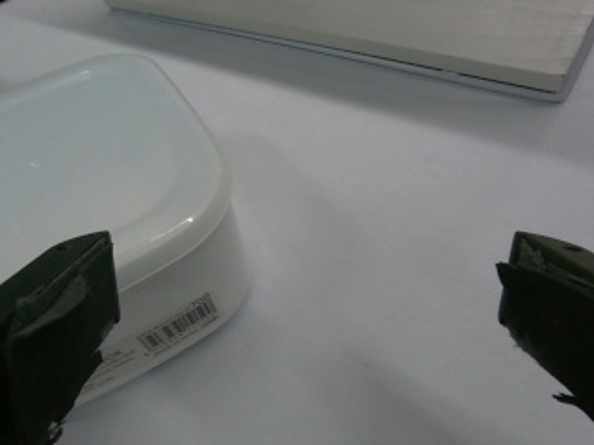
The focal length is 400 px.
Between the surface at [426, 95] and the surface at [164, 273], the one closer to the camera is the surface at [164, 273].
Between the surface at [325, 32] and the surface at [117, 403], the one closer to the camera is the surface at [117, 403].
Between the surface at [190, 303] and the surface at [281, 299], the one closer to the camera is the surface at [190, 303].
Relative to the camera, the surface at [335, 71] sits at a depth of 10.4 in.
